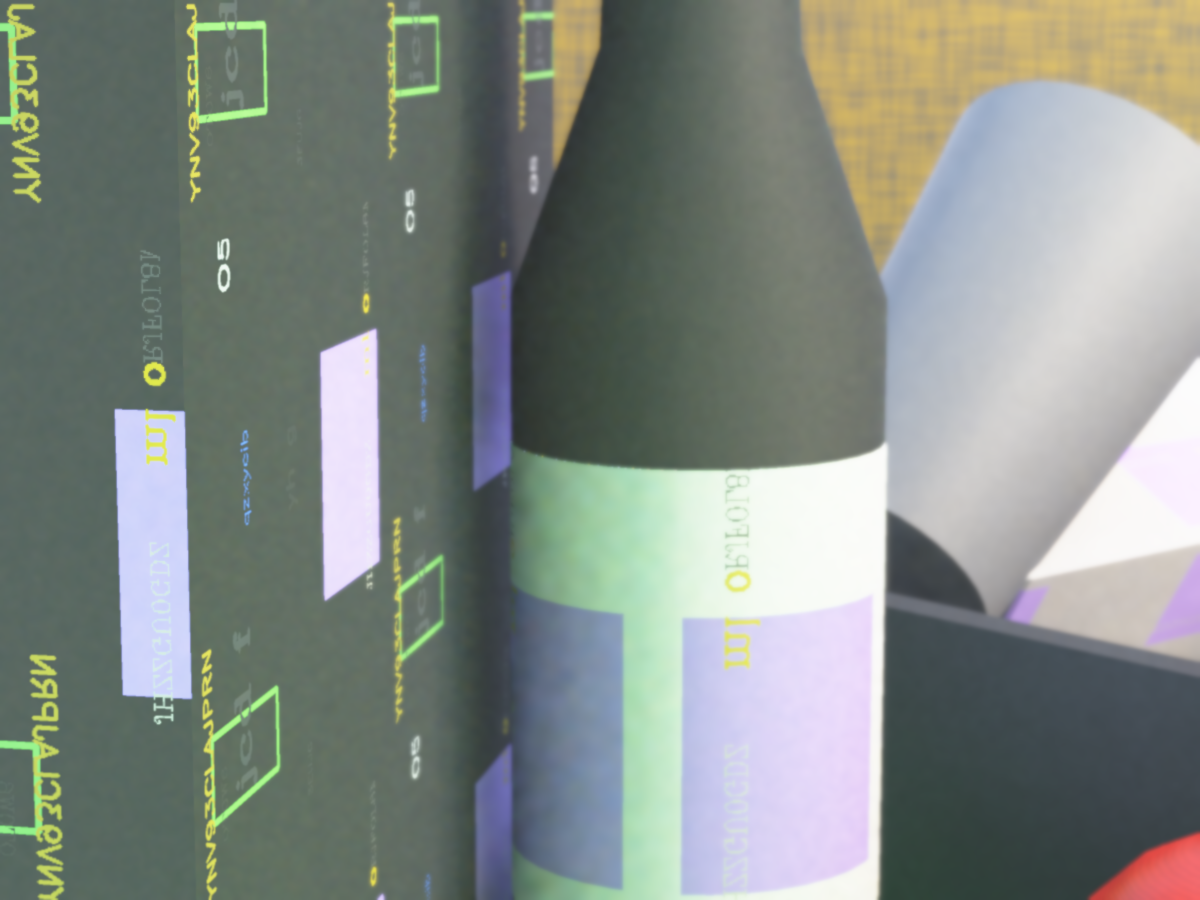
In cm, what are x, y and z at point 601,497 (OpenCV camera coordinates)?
(0.0, 0.7, 41.0)

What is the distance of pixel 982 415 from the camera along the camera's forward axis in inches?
22.06

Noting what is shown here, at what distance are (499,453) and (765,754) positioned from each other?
74mm

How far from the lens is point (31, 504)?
0.31m

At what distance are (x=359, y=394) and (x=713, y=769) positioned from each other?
3.41 inches

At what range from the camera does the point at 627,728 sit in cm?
41.4

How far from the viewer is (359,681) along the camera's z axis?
1.231 feet

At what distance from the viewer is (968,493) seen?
0.56 meters

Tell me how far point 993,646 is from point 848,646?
0.07 metres

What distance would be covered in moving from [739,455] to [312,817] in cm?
9.0

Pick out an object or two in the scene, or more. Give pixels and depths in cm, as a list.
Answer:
- cup [1031,331]: 56.8 cm

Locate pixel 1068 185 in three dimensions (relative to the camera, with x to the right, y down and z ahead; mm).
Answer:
(101, -57, 582)

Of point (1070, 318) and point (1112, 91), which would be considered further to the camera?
point (1112, 91)

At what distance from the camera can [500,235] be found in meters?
0.45

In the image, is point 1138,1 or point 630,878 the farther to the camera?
point 1138,1

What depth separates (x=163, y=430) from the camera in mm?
303

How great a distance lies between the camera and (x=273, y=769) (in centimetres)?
33.8

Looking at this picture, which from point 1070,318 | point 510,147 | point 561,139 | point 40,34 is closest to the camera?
point 40,34
